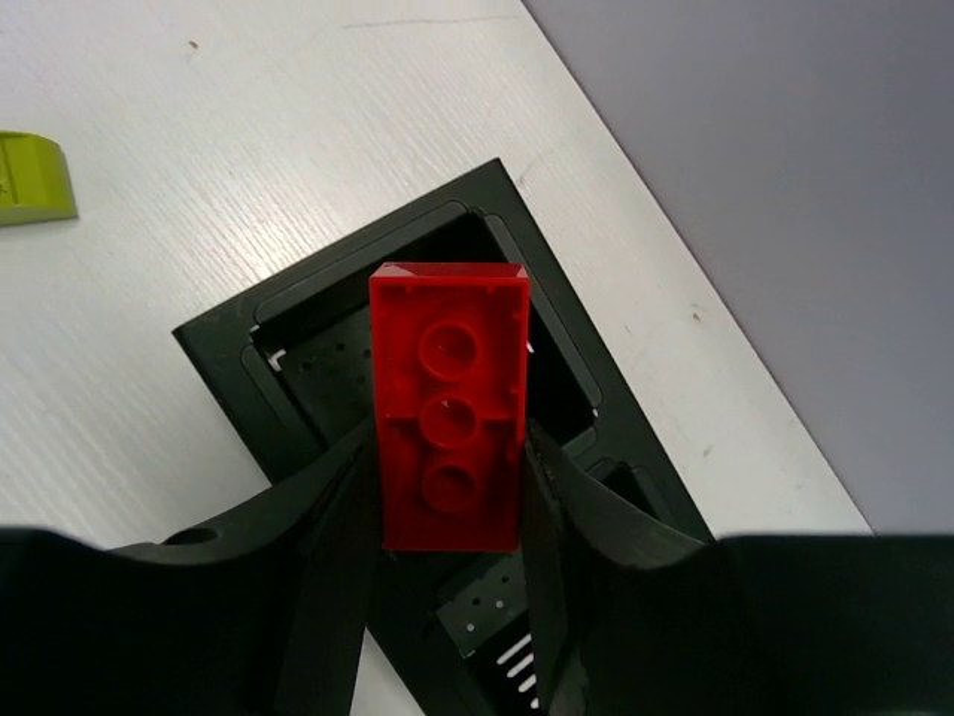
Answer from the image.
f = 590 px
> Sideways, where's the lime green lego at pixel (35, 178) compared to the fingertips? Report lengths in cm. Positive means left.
17.6
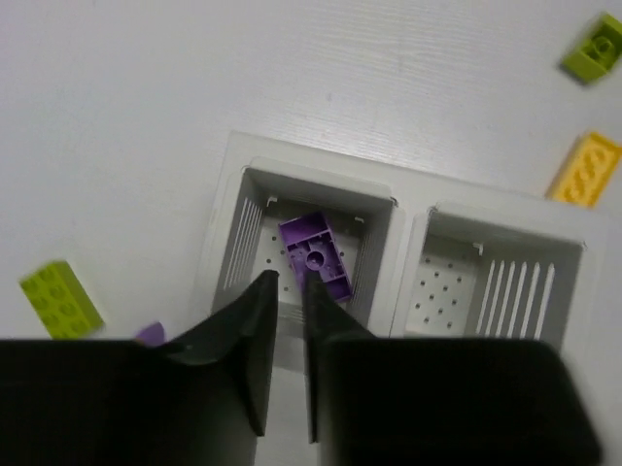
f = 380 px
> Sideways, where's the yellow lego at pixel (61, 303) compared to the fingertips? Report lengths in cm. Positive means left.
18.4
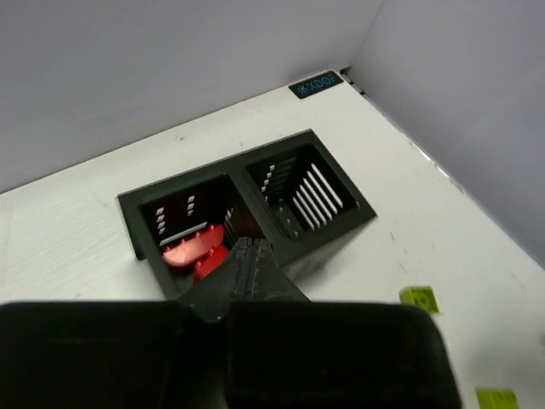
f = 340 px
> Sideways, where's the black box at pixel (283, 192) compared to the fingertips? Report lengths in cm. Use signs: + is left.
-2.4
